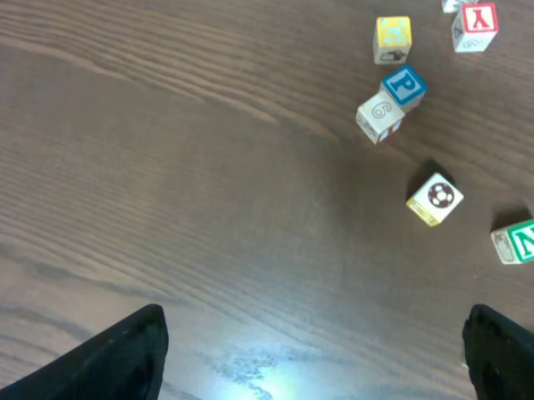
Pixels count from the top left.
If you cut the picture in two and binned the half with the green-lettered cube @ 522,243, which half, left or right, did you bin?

right

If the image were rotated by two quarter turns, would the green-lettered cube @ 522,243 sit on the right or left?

left

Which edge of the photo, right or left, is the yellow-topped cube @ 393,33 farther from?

left

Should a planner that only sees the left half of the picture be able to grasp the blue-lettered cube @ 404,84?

no

